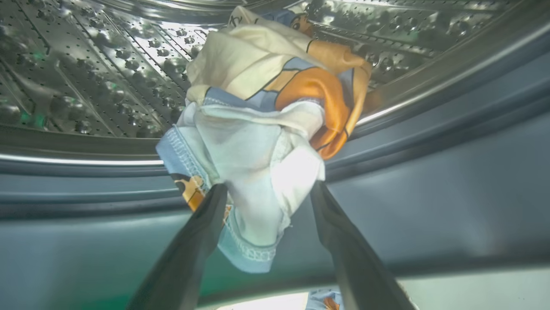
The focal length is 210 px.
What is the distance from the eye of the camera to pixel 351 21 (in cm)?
24.1

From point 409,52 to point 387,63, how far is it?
0.02m

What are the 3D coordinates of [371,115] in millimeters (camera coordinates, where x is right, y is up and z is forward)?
(59, 21, 126)

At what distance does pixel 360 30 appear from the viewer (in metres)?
0.23

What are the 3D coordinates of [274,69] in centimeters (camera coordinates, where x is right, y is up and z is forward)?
(0.0, 5.0, 13.0)

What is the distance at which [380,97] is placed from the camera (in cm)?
12.7

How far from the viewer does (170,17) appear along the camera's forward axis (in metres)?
0.29

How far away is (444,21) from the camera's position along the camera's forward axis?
0.18m

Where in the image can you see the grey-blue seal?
[430,172]

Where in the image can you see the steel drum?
(86,65)

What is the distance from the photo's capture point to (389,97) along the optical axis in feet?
0.40

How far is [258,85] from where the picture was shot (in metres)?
0.13

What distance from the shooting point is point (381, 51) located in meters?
0.22
